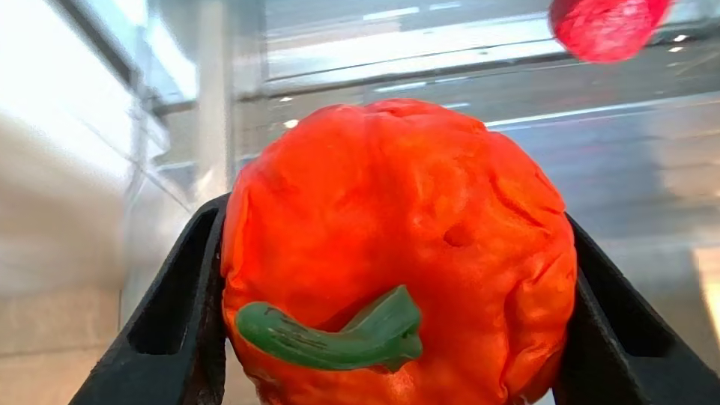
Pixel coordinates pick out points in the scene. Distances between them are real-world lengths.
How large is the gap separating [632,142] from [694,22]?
0.124 meters

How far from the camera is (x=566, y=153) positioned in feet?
1.726

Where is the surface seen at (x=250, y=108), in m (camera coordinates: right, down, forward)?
(-0.109, -0.092, 0.480)

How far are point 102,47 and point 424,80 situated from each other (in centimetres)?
28.8

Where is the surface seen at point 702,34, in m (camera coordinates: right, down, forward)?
(0.312, -0.153, 0.462)

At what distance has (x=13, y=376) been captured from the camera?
116.1 cm

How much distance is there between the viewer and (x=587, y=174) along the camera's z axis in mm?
581

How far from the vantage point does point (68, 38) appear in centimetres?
38.9

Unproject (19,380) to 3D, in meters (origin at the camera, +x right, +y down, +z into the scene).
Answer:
(-0.855, 0.447, 1.157)

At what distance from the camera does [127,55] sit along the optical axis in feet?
1.361

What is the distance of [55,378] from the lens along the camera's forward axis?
1155mm

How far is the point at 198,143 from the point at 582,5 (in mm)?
346

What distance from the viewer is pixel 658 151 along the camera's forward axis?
0.554 m

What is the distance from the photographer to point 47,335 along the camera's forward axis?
1.191m

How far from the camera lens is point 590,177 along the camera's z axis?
1.940 ft
